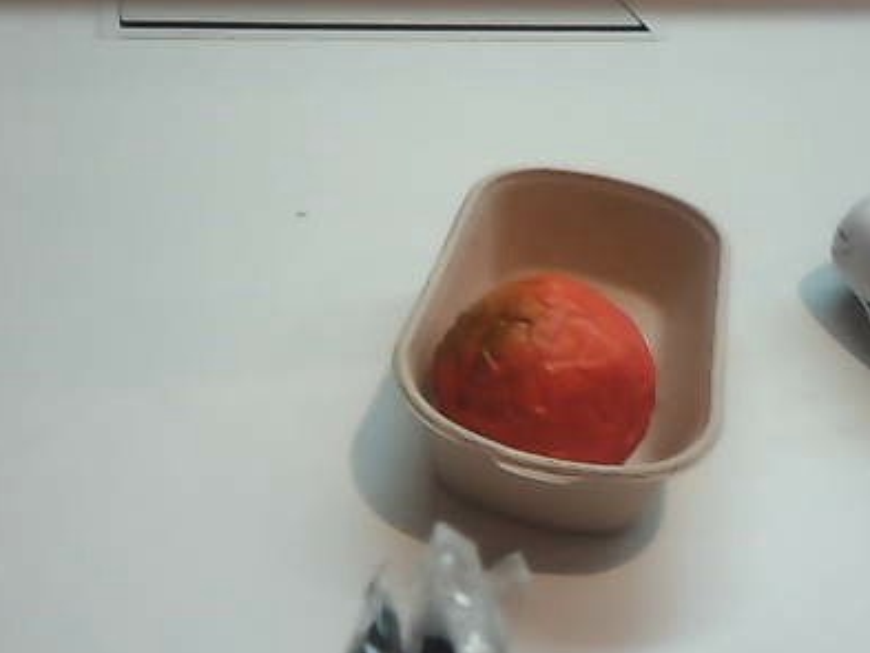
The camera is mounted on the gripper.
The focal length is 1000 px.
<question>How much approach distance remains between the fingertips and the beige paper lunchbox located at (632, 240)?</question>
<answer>Close to 0.339 metres.</answer>
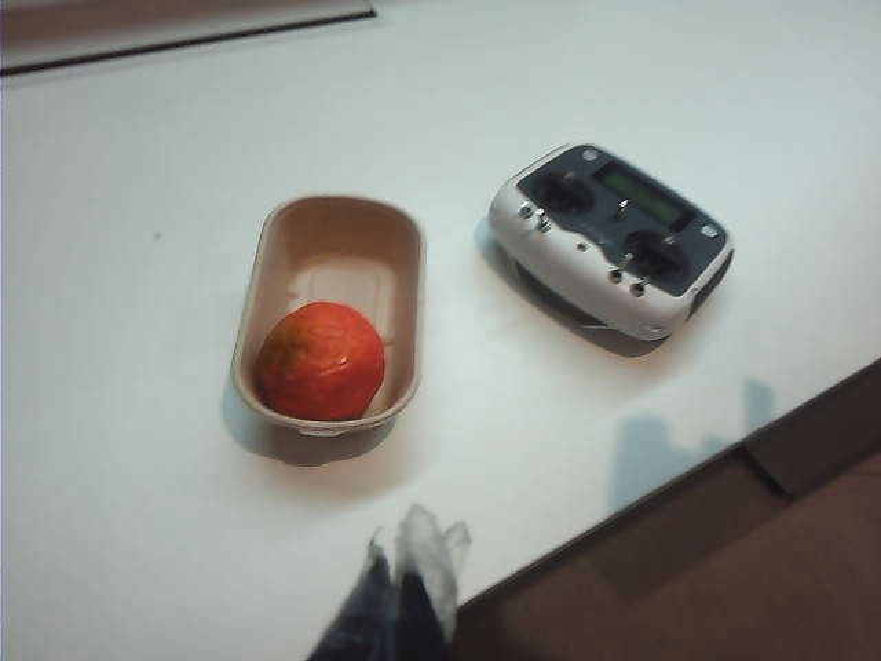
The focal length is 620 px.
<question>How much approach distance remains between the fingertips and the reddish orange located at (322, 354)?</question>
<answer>Close to 0.241 metres.</answer>
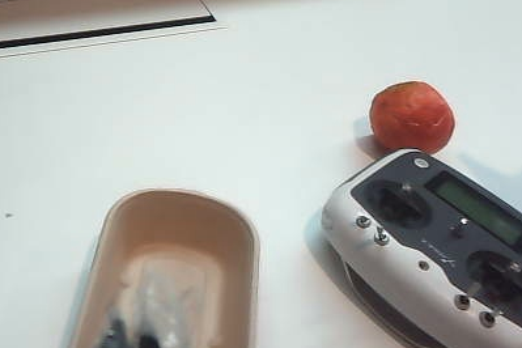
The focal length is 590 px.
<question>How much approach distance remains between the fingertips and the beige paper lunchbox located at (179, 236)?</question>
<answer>Close to 0.294 metres.</answer>
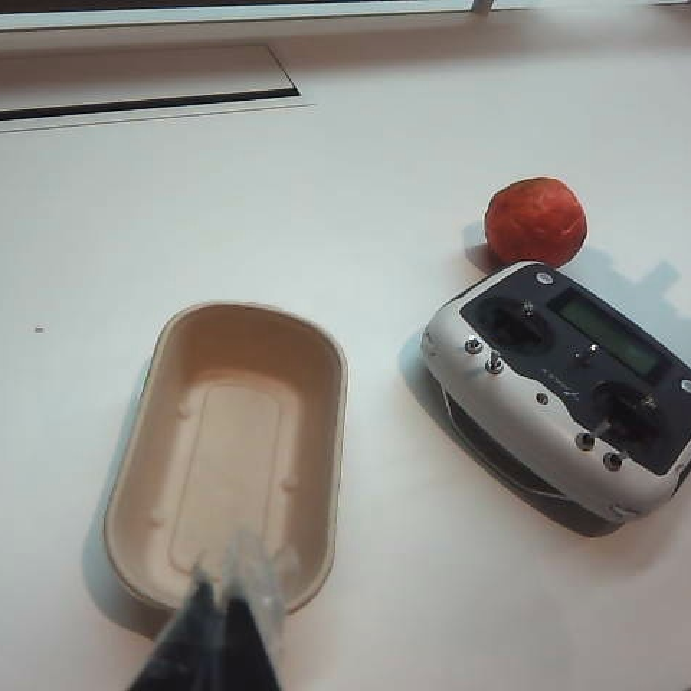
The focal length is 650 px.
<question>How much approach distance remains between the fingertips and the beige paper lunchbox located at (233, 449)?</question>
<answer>Close to 0.252 metres.</answer>
